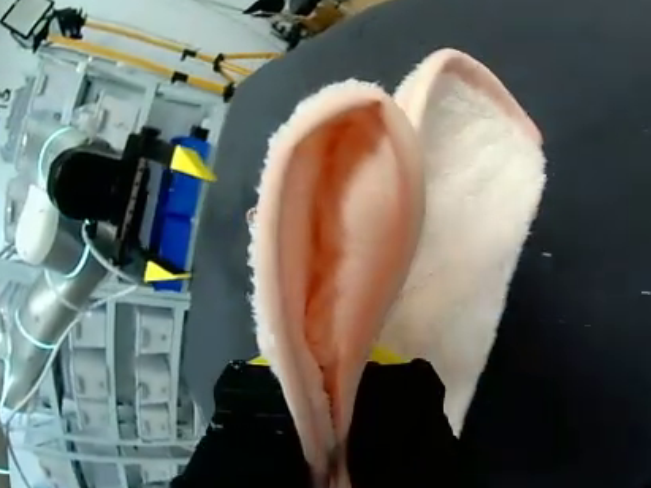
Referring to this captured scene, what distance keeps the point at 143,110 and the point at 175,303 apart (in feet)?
3.80

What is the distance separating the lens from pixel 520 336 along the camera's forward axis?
156mm

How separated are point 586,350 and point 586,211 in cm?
7.1

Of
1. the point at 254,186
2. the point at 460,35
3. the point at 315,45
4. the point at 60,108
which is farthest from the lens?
the point at 60,108

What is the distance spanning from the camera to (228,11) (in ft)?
5.65

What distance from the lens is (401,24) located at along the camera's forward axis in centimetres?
26.0

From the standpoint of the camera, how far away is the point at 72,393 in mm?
1523

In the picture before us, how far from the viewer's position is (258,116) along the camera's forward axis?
504 millimetres

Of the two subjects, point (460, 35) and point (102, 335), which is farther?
point (102, 335)

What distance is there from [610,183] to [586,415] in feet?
0.39

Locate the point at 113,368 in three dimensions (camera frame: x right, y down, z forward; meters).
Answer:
(-1.304, 0.793, 1.657)

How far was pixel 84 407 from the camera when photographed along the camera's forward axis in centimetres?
157.9

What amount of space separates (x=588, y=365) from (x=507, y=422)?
2.26 inches

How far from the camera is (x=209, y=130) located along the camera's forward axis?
1.74 metres

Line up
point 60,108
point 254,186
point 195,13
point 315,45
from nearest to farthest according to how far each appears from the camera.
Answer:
point 315,45
point 254,186
point 60,108
point 195,13

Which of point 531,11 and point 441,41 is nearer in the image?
point 531,11

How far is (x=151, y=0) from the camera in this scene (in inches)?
56.94

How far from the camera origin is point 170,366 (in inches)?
74.87

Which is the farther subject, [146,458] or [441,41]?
[146,458]

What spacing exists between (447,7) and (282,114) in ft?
0.88

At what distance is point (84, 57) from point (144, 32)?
0.44m

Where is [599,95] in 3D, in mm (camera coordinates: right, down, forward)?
(151, -78, 123)

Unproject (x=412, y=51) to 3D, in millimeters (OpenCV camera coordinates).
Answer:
(75, -165, 247)
